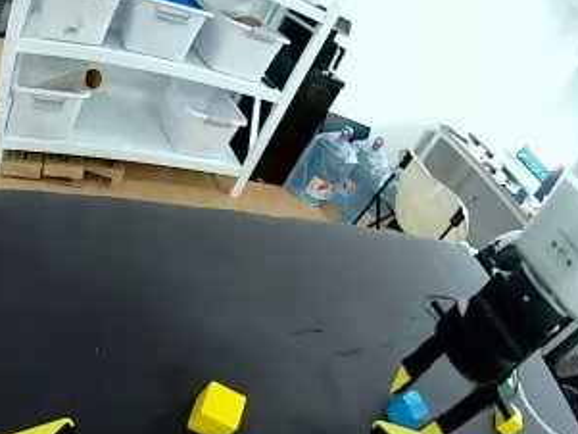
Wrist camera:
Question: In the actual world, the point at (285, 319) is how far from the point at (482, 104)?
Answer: 3.40 m

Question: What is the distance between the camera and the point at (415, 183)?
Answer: 1.77 m

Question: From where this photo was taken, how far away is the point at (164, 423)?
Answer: 0.25 m

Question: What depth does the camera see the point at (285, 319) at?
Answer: 0.41 m

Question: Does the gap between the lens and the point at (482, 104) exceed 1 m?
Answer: yes

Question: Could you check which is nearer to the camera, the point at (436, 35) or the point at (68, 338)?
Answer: the point at (68, 338)

